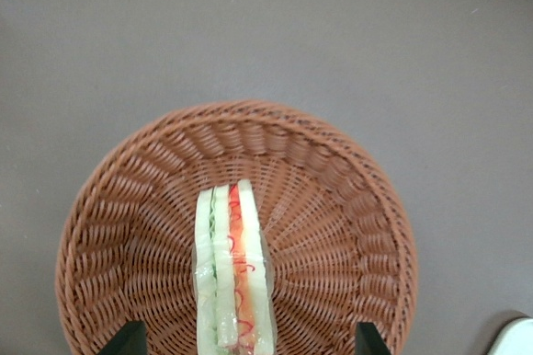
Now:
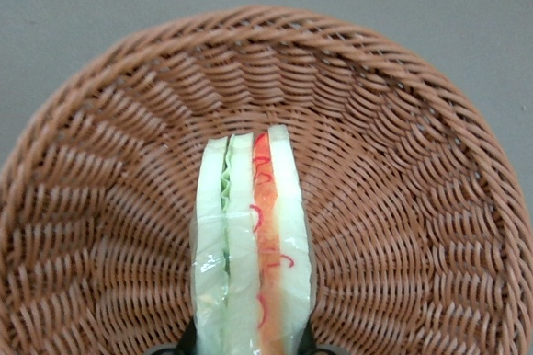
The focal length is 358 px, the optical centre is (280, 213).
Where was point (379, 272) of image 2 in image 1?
[323, 272]
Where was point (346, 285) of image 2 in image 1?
[300, 280]
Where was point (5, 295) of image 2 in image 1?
[73, 271]
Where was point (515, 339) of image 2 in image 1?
[403, 318]
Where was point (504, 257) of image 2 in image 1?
[398, 265]
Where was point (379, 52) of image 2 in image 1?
[325, 133]
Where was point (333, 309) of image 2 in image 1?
[290, 295]
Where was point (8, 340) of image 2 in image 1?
[73, 301]
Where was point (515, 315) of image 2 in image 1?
[402, 304]
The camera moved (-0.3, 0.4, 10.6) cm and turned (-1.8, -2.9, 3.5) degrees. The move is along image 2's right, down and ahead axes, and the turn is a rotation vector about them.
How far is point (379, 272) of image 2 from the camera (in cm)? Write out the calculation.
Match in image 1: (323, 272)
Lens distortion: small
Corrected for the turn = (323, 272) rotated by (1.8, 2.9, -3.5) degrees = (344, 258)
Parallax in x = 344 − 379 = -35 px
Pixels from centre = 344 − 280 = 64 px
Depth = (focal length × move right − pixels from centre × move ahead) ÷ parallax = (358 × (-0.3) − 64 × 10.6) ÷ (-35) = (-107.4 − 678.4) ÷ (-35) = -785.8 ÷ (-35) = 22.5 cm
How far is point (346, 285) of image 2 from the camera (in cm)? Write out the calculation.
Match in image 1: (300, 280)
Lens distortion: small
Corrected for the turn = (300, 280) rotated by (1.8, 2.9, -3.5) degrees = (322, 267)
Parallax in x = 322 − 346 = -24 px
Pixels from centre = 322 − 280 = 42 px
Depth = (focal length × move right − pixels from centre × move ahead) ÷ parallax = (358 × (-0.3) − 42 × 10.6) ÷ (-24) = (-107.4 − 445.2) ÷ (-24) = -552.6 ÷ (-24) = 23.0 cm
